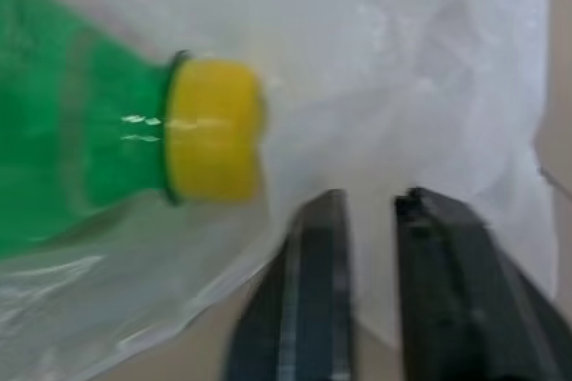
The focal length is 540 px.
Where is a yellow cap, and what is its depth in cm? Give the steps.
Location: (212, 132)
Opposite edges: (208, 201), (217, 58)
Size in the image = sqrt((217 - 208)^2 + (201 - 58)^2) = 143 px
Physical size: about 2.9 cm
Depth = focal length * physical size / size in the image = 540 * 2.9 / 143 = 11.0 cm
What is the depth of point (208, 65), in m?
0.109
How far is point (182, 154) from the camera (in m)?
0.100
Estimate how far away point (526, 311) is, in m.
0.066
